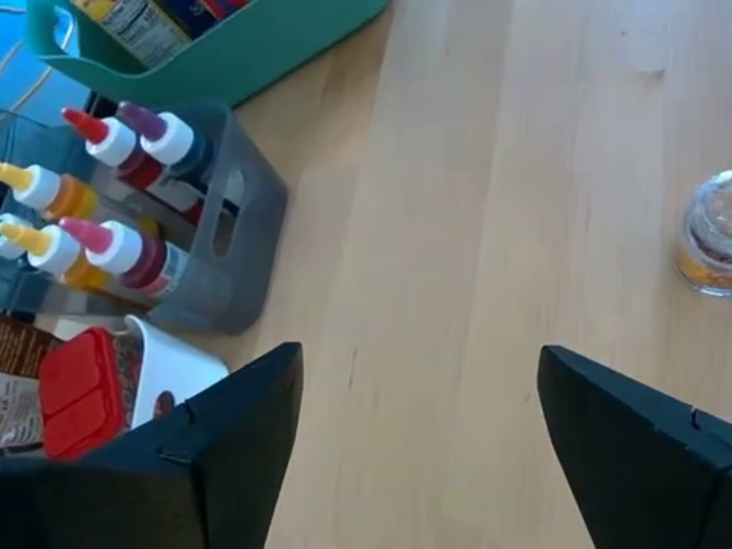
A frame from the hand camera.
Distance between point (680, 116) and point (545, 333) please
Answer in inches. Answer: 5.7
From the camera, how far is point (317, 453)? Answer in inches. Answer: 11.3
What distance separates point (317, 453) from point (627, 177)? Answer in inches. Answer: 9.3
depth of point (680, 116) relative to point (525, 514), how much more
Answer in inches. Answer: 1.5
How far are point (683, 263) and point (525, 514) from each other? Answer in inches. Answer: 5.7
